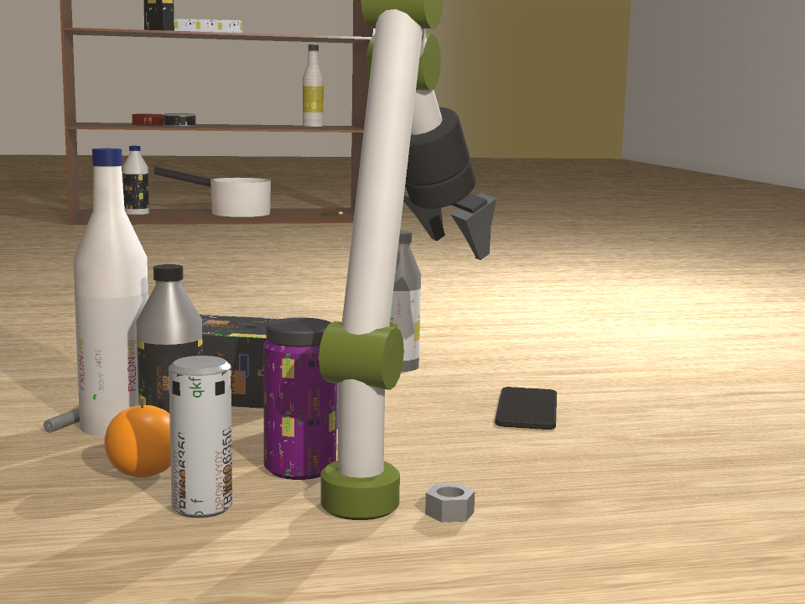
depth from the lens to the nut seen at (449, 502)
around 93.3 cm
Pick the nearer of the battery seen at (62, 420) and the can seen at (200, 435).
the can
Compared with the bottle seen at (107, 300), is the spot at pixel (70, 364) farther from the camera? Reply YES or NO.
YES
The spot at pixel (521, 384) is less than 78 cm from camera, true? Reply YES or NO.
NO
